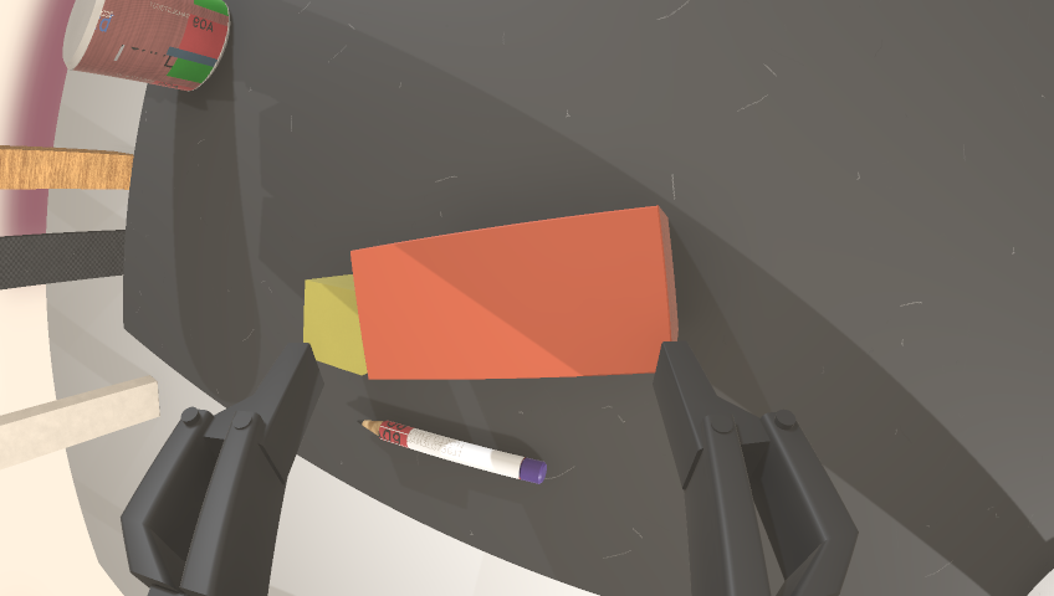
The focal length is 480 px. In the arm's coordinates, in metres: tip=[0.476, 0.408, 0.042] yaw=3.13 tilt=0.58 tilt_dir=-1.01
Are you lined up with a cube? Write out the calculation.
Cube: at (333, 323)
Spot straight below the gripper: (517, 346)
Offset right in the image ≈ -0.098 m
Offset up in the image ≈ -0.003 m
Image right, in the arm's axes = (cos(yaw), sin(yaw)) = (cos(3.13), sin(3.13)) = (-1.000, 0.012)
Image up, in the arm's axes = (-sin(yaw), cos(yaw)) = (-0.012, -1.000)
Move = offset right × image right + offset up × image up = -0.098 × (-1.000, 0.012) + (-0.003) × (-0.012, -1.000) = (0.098, 0.002) m
Goal = tip + move = (0.476, 0.408) + (0.098, 0.002) = (0.574, 0.410) m
Length of the move = √(0.098² + 0.002²) = 0.098 m
Lined up (within 0.02 m)? 0.098 ≥ 0.02, so no
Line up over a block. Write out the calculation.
Block: at (521, 299)
Spot straight below the gripper: (517, 346)
Offset right in the image ≈ 0.001 m
Offset up in the image ≈ 0.014 m
Image right, in the arm's axes = (cos(yaw), sin(yaw)) = (cos(3.13), sin(3.13)) = (-1.000, 0.012)
Image up, in the arm's axes = (-sin(yaw), cos(yaw)) = (-0.012, -1.000)
Move = offset right × image right + offset up × image up = 0.001 × (-1.000, 0.012) + 0.014 × (-0.012, -1.000) = (-0.001, -0.014) m
Goal = tip + move = (0.476, 0.408) + (-0.001, -0.014) = (0.475, 0.394) m
Length of the move = √((-0.001)² + (-0.014)²) = 0.014 m
Lined up already (within 0.02 m)? 0.014 < 0.02, so yes
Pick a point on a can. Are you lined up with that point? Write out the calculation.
Can: at (148, 40)
Spot straight below the gripper: (517, 346)
Offset right in the image ≈ -0.245 m
Offset up in the image ≈ 0.168 m
Image right, in the arm's axes = (cos(yaw), sin(yaw)) = (cos(3.13), sin(3.13)) = (-1.000, 0.012)
Image up, in the arm's axes = (-sin(yaw), cos(yaw)) = (-0.012, -1.000)
Move = offset right × image right + offset up × image up = -0.245 × (-1.000, 0.012) + 0.168 × (-0.012, -1.000) = (0.243, -0.171) m
Goal = tip + move = (0.476, 0.408) + (0.243, -0.171) = (0.719, 0.237) m
Length of the move = √(0.243² + (-0.171)²) = 0.297 m
Lined up (within 0.02 m)? 0.297 ≥ 0.02, so no
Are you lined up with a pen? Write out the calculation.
Pen: at (459, 451)
Spot straight below the gripper: (517, 346)
Offset right in the image ≈ -0.051 m
Offset up in the image ≈ -0.067 m
Image right, in the arm's axes = (cos(yaw), sin(yaw)) = (cos(3.13), sin(3.13)) = (-1.000, 0.012)
Image up, in the arm's axes = (-sin(yaw), cos(yaw)) = (-0.012, -1.000)
Move = offset right × image right + offset up × image up = -0.051 × (-1.000, 0.012) + (-0.067) × (-0.012, -1.000) = (0.052, 0.066) m
Goal = tip + move = (0.476, 0.408) + (0.052, 0.066) = (0.528, 0.474) m
Length of the move = √(0.052² + 0.066²) = 0.084 m
Lined up (within 0.02 m)? 0.084 ≥ 0.02, so no
